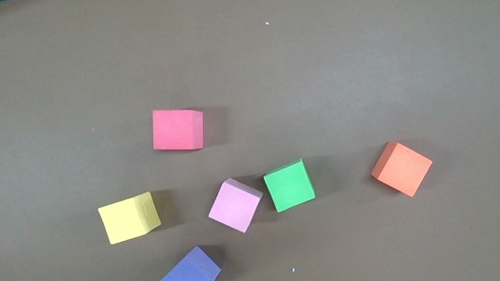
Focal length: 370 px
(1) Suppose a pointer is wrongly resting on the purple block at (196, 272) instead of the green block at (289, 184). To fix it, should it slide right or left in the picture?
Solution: Right.
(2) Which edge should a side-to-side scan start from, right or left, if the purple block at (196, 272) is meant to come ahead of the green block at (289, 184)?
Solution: Left.
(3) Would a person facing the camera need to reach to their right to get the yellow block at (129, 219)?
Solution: Yes.
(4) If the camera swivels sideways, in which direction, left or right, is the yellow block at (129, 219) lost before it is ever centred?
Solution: Right.
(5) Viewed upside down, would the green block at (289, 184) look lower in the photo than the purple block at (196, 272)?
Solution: Yes.
